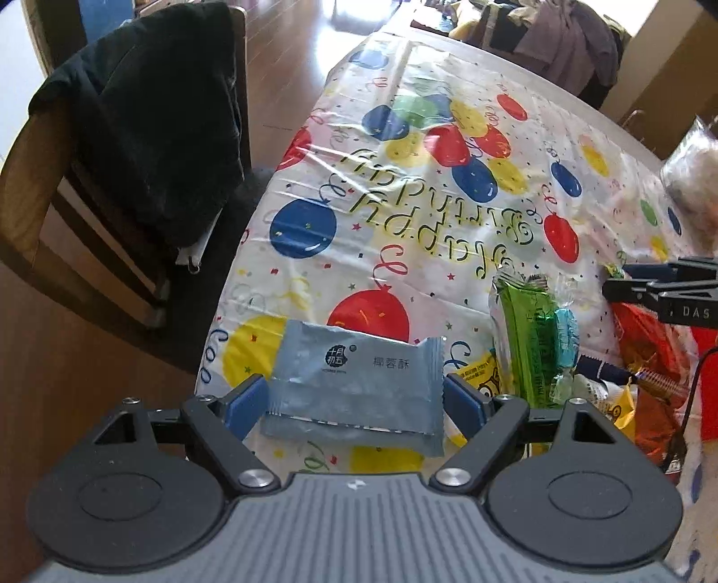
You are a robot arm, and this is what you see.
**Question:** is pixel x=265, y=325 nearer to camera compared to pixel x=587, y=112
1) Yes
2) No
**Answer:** 1

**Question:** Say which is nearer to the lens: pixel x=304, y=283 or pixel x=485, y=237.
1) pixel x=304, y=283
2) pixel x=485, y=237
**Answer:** 1

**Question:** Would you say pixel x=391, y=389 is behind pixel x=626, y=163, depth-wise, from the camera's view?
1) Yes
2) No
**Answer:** 2

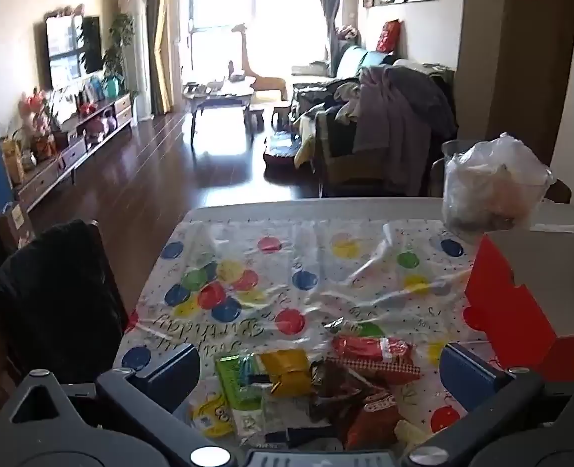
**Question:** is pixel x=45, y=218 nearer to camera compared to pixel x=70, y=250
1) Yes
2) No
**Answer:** 2

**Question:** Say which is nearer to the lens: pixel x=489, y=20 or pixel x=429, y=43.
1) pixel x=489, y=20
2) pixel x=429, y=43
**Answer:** 1

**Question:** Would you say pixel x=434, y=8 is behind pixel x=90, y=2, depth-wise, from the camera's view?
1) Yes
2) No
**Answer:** 2

